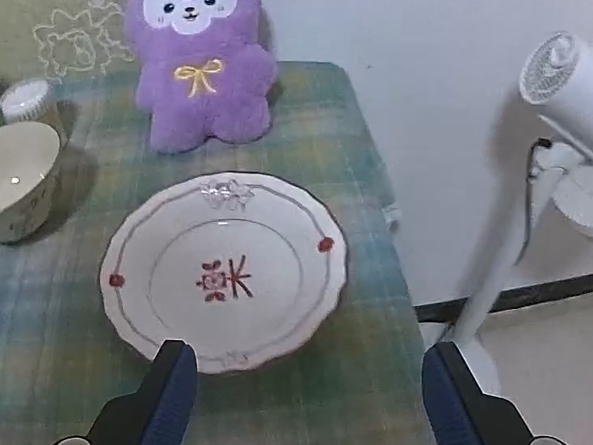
- If the photo were flipped vertically, which side would the purple plush toy at pixel (191,15) be on, left or right?
A. left
B. right
- A. left
- Suppose the right side of the image were blacked out. Would the purple plush toy at pixel (191,15) be hidden?
A. yes
B. no
- B. no
